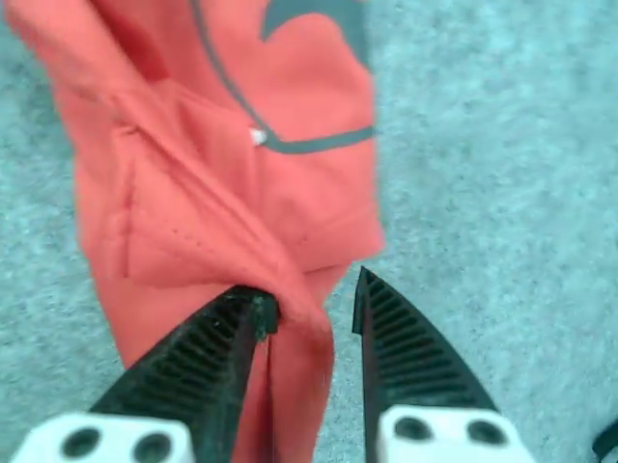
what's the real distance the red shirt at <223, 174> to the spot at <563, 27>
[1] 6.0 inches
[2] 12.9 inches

1

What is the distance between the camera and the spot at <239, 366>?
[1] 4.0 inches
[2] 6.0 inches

1

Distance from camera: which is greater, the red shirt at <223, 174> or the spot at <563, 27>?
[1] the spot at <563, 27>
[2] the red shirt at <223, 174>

1

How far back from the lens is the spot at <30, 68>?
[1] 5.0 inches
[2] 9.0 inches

1

